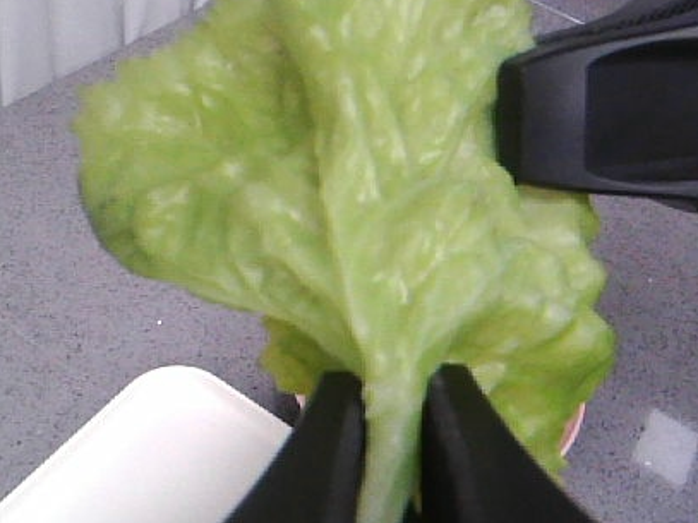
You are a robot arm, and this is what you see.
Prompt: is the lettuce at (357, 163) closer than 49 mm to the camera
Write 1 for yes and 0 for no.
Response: 0

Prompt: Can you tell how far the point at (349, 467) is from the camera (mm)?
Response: 92 mm

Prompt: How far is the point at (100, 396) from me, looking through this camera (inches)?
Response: 20.7 in

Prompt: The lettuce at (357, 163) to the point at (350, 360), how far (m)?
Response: 0.028 m

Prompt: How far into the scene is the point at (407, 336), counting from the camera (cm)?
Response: 11.5 cm

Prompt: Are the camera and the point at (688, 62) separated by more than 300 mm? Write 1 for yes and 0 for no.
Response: 0

